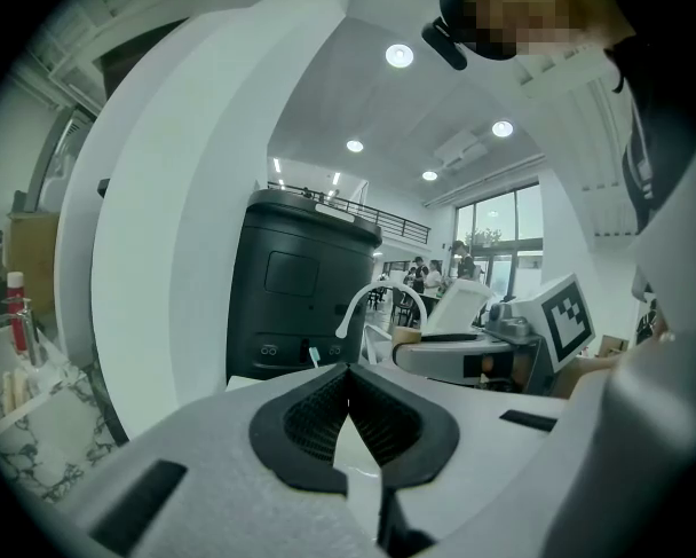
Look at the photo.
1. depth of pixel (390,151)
Around 4.41 metres.
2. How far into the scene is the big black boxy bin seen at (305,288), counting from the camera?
Around 0.54 metres.
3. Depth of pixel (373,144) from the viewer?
Around 4.26 metres.
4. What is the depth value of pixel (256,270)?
Around 0.47 metres.
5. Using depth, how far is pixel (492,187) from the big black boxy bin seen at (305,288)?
Around 6.23 metres.
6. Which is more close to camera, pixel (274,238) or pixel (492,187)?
Pixel (274,238).
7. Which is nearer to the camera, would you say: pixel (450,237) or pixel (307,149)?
Pixel (307,149).
